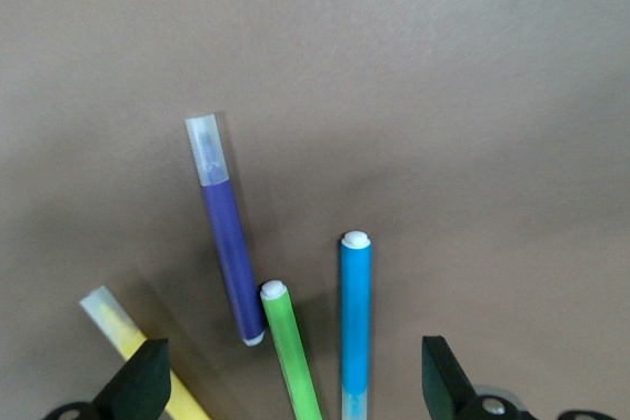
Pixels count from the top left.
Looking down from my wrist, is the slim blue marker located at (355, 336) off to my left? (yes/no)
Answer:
No.
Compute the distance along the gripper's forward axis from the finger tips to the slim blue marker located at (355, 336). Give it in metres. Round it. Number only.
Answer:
0.07
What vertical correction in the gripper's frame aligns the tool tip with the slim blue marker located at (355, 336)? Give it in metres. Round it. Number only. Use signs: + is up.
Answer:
-0.03
